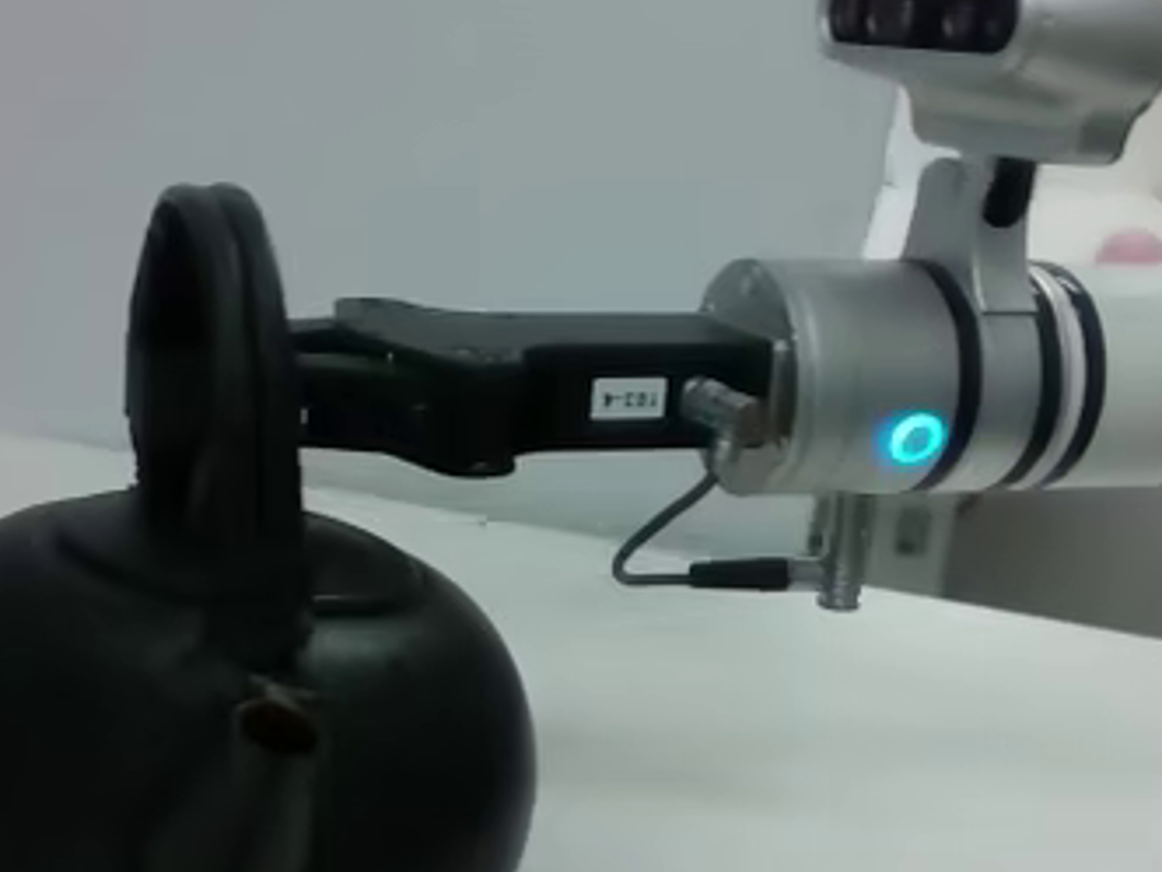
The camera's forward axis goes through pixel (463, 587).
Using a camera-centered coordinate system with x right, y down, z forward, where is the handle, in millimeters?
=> [-42, -43, 361]
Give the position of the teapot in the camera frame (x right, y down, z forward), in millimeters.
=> [-45, 30, 351]
